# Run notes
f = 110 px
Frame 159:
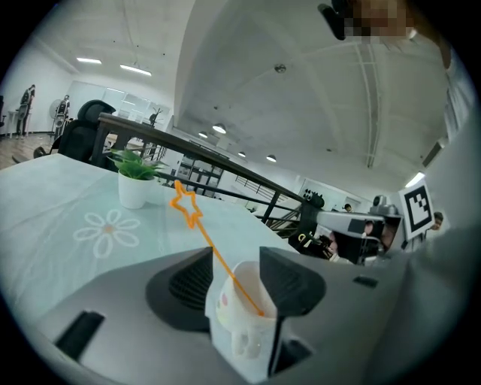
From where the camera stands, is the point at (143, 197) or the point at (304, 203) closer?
Pretty sure it's the point at (143, 197).
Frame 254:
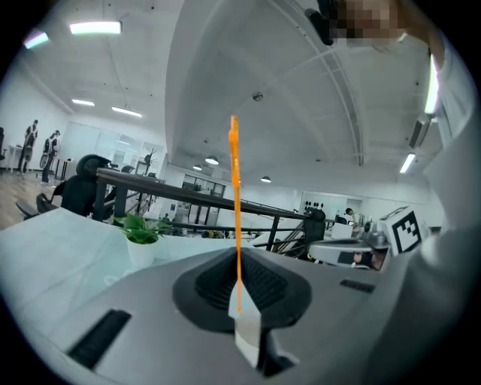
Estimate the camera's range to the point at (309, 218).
1.44 m or so.
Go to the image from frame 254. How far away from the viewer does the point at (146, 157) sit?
That's 2.37 m.
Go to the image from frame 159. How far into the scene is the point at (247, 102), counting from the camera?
It's 3.18 m away.
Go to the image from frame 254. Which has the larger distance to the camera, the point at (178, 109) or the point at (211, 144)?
The point at (211, 144), it's more distant.
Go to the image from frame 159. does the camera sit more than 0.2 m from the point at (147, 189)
yes
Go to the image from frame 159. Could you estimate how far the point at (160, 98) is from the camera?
It's about 2.89 m away.
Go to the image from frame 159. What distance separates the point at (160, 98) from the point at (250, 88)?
Roughly 3.23 m.
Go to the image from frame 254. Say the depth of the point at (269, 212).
It's about 1.12 m away.
